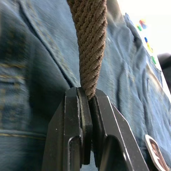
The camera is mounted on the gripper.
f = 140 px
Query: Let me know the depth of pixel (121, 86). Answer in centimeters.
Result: 21.4 cm, roughly.
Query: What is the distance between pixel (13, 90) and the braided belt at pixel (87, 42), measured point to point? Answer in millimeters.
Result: About 55 mm, straight-line.
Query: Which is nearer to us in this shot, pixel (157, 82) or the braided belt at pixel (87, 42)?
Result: The braided belt at pixel (87, 42) is nearer the lens.
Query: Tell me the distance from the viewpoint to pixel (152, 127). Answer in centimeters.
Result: It's 25.5 cm away.
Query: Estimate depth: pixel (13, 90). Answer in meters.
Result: Maybe 0.086 m.
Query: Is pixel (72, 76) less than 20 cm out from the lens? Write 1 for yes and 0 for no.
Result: 1
